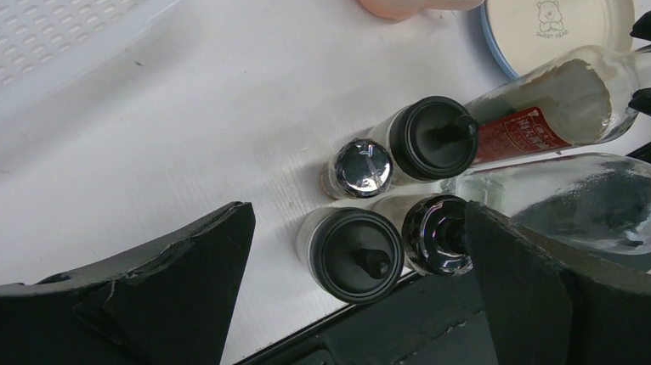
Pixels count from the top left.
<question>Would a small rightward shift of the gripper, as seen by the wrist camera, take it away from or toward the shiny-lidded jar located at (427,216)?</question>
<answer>toward</answer>
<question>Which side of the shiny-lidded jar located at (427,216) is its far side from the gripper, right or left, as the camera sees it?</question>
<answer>right</answer>
